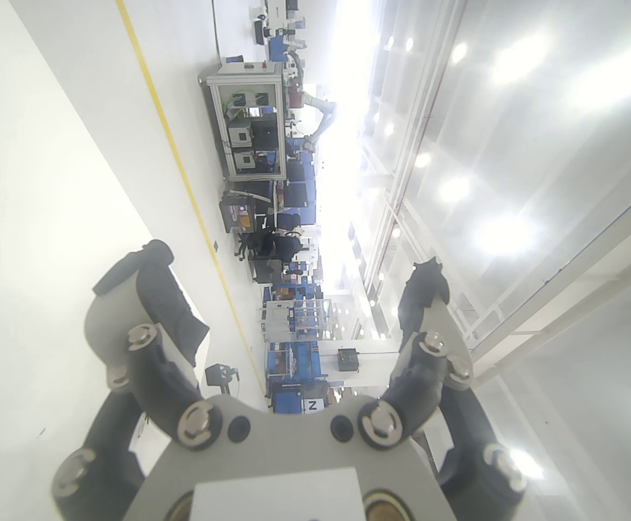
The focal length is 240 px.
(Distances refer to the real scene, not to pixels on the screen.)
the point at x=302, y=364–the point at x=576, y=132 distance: 6.47 metres
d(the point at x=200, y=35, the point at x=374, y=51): 4.10 metres
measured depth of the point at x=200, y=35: 2.46 metres
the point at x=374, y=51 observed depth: 5.09 metres
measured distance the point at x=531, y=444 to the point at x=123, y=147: 6.92 metres
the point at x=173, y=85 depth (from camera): 1.94 metres
